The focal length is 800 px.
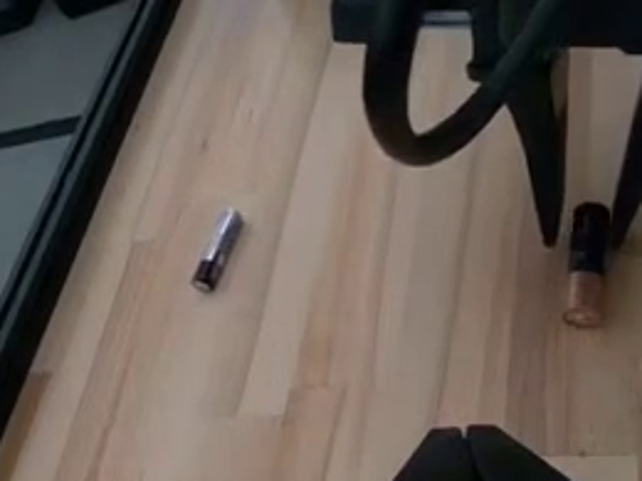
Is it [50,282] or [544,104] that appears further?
[50,282]

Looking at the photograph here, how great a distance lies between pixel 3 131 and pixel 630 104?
2.301 metres

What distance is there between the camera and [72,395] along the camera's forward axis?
15.07 inches

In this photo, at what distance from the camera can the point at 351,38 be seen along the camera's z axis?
0.278 metres

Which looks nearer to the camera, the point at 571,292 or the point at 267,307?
the point at 571,292

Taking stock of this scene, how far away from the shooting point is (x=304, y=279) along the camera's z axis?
1.184 ft

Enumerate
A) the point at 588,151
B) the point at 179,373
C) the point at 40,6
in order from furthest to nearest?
the point at 40,6, the point at 179,373, the point at 588,151

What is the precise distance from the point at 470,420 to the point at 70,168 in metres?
0.294

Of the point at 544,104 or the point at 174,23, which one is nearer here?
the point at 544,104

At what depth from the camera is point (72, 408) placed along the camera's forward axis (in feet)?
1.237

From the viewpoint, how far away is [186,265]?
0.402 meters

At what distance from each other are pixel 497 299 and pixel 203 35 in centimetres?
30.0

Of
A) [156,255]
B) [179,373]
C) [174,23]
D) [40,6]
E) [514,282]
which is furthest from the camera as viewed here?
[40,6]

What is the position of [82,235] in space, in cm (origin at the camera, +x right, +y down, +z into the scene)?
(-13.0, -0.2, 45.3)

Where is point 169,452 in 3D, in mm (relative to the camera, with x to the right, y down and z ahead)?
(-64, 90, 336)

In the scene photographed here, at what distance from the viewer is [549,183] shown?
0.945 feet

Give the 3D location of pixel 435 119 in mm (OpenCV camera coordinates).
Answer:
(55, -57, 385)

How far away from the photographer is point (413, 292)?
32.9 cm

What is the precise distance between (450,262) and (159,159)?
206 mm

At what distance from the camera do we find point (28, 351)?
410 mm

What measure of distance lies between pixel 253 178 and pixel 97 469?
0.533 feet

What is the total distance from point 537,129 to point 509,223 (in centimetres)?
6.0

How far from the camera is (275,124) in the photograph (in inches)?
17.24
